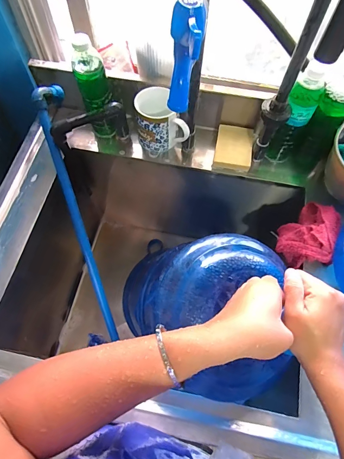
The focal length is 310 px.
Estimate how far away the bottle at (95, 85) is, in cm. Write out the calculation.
Edge pixels: (77, 32), (109, 138)
Physical size ≈ 22.1 cm
Size in pixels = √((109 − 77)² + (138 − 32)²) = 111 px
Depth = focal length × physical size / size in pixels = 310 × 22.1 / 111 = 61.7 cm
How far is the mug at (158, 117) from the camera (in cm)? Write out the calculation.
Edge pixels: (140, 90), (170, 149)
Physical size ≈ 13.9 cm
Size in pixels = √((170 − 140)² + (149 − 90)²) = 66 px
Depth = focal length × physical size / size in pixels = 310 × 13.9 / 66 = 65.3 cm
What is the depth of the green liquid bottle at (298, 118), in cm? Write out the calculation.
Edge pixels: (317, 61), (276, 162)
Physical size ≈ 20.7 cm
Size in pixels = √((317 − 276)² + (162 − 61)²) = 109 px
Depth = focal length × physical size / size in pixels = 310 × 20.7 / 109 = 58.9 cm
